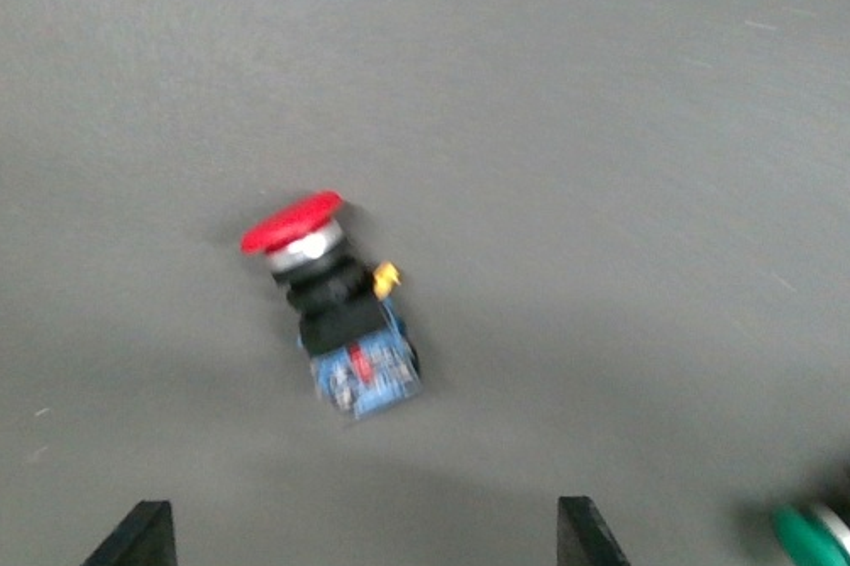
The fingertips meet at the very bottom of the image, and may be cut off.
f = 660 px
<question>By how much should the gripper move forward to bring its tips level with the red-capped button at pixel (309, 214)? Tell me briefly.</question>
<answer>The red-capped button at pixel (309, 214): 6.5cm.</answer>
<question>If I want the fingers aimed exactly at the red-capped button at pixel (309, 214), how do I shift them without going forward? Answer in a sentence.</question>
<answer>That's 2.4cm left and 8.4cm up.</answer>
